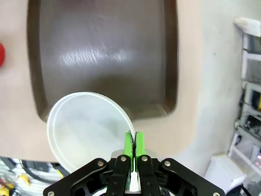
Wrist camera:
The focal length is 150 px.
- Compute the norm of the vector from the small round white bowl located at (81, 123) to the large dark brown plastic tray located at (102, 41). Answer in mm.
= 162
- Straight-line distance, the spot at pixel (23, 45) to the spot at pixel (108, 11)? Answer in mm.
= 190
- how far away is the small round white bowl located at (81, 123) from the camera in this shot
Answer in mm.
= 175
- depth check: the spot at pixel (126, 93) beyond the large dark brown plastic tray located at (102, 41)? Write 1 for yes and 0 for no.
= 1
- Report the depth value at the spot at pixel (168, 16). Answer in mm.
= 254
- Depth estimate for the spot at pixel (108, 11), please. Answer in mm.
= 240
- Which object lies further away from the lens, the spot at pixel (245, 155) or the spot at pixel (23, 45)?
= spot at pixel (245, 155)
